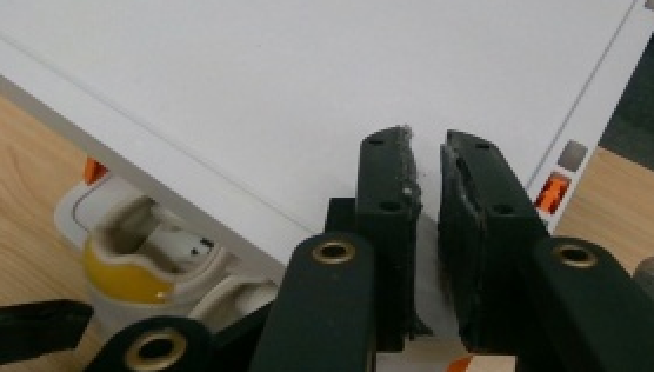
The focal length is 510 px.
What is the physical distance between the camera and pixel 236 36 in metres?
0.150

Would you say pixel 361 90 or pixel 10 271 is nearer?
pixel 361 90

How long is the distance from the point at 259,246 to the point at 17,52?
9.0cm

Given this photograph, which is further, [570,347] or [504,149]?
[504,149]

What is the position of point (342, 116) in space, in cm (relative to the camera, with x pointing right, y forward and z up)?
(0.4, 13.0, 1.8)

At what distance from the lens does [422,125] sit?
12.1 cm

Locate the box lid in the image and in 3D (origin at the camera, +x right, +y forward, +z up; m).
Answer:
(274, 27), at (-0.015, 0.152, 0.047)

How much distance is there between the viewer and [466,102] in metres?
0.132

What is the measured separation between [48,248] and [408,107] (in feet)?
0.834

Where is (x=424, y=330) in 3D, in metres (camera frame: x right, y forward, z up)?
(0.017, 0.086, -0.024)

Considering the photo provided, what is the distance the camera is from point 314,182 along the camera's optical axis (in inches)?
4.62

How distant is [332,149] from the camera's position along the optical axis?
12.3 centimetres

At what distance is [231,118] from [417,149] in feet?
0.159

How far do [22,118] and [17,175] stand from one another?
0.050m

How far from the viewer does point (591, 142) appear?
0.389ft

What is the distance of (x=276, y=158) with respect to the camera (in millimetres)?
122

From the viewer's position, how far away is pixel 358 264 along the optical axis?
6.9 cm

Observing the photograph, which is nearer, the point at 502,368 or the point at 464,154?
the point at 464,154
